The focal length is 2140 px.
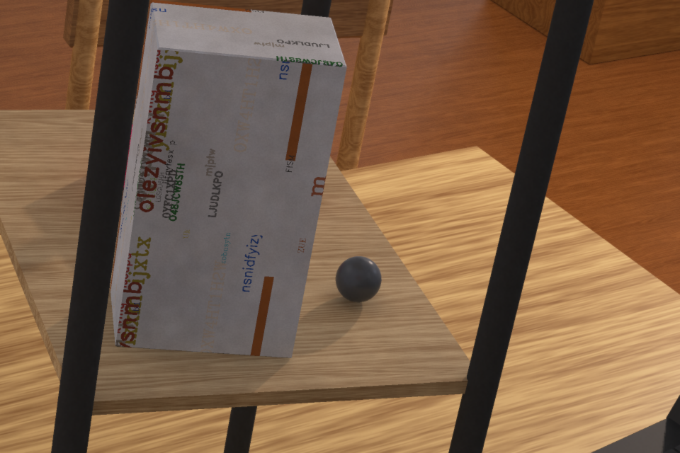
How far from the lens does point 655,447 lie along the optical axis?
66.06 inches

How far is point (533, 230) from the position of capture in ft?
3.575

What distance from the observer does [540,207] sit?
1085 millimetres

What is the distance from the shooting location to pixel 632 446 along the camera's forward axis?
167.4 centimetres

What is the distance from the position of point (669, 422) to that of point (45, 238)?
69.1 centimetres

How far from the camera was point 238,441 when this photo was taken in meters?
1.507

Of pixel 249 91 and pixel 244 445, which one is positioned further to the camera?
pixel 244 445

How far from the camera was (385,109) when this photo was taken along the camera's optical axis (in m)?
4.079

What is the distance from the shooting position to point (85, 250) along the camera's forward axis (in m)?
1.008

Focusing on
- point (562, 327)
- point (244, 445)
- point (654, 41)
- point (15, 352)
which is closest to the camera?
point (244, 445)

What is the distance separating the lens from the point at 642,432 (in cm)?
169.4

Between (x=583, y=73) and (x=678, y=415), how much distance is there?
2724 millimetres

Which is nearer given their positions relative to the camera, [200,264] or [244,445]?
[200,264]

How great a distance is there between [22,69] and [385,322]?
9.425ft

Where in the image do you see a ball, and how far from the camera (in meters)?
(358, 279), 1.174 meters

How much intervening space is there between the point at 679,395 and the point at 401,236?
332 millimetres

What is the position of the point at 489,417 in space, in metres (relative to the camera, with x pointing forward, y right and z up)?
(1.147, 0.080, -0.102)

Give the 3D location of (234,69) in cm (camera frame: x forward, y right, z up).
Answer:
(103.7, -5.1, 7.6)
